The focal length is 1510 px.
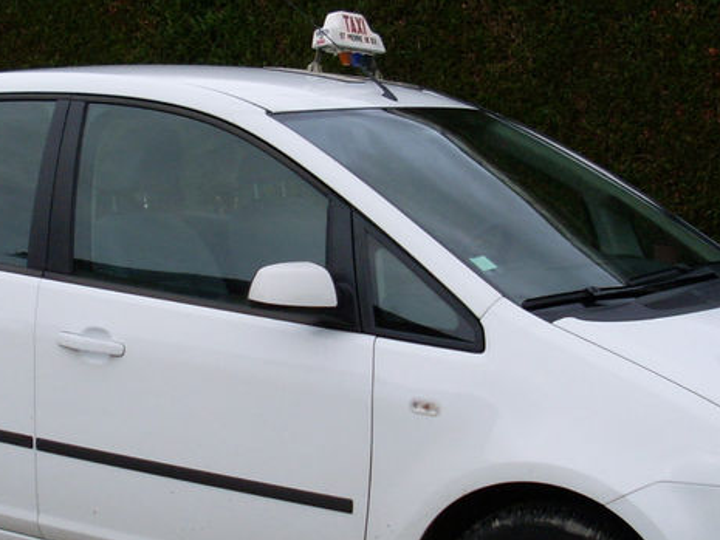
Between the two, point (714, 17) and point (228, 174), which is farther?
point (714, 17)

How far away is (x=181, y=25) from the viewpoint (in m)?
7.94

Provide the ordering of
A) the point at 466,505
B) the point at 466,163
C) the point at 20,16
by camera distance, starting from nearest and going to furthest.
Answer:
1. the point at 466,505
2. the point at 466,163
3. the point at 20,16

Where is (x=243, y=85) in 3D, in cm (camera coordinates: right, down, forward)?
(-35, -55, 448)

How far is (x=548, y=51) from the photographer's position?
708cm

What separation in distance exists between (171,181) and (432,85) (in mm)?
3163

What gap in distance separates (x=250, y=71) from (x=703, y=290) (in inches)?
64.9

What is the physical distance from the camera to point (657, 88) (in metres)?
6.89

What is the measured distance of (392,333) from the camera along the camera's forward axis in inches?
152

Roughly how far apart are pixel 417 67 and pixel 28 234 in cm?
323

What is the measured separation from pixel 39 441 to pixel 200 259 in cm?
74

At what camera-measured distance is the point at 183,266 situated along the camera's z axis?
4.24m

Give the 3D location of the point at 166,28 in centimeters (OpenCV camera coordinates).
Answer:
(-103, -128, 797)

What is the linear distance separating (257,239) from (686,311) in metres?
1.17

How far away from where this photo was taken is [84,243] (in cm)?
443

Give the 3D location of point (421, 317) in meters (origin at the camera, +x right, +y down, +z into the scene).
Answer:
(0.16, 0.12, 3.84)

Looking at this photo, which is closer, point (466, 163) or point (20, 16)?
point (466, 163)

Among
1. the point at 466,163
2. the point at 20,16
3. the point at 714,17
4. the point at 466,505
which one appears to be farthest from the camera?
the point at 20,16

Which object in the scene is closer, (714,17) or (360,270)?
(360,270)

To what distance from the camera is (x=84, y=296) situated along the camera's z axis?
4.33 metres

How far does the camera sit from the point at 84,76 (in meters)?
4.71

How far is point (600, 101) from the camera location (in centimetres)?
701

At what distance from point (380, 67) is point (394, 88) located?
243cm
